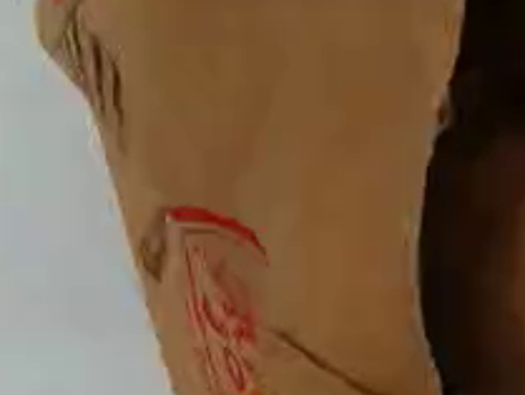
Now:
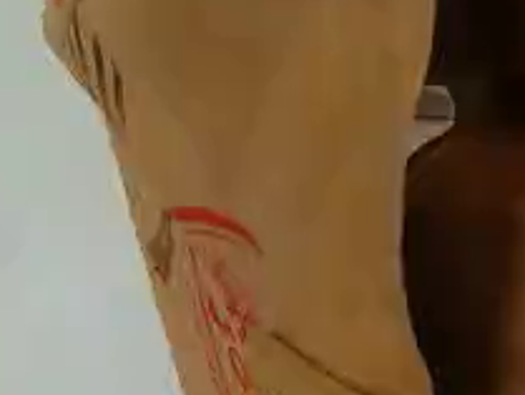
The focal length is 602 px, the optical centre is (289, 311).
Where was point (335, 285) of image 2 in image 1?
moved
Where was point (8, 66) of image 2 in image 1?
out of view
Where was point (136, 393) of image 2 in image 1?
out of view
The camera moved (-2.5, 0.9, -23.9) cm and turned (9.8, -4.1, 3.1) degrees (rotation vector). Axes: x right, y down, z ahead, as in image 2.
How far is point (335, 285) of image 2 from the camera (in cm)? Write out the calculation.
Match in image 1: it moved, so can't triangulate
Depth by eye ≈ 8.0 cm
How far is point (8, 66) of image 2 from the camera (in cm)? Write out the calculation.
Match in image 1: out of view, so can't triangulate
Depth by eye ≈ 78.8 cm
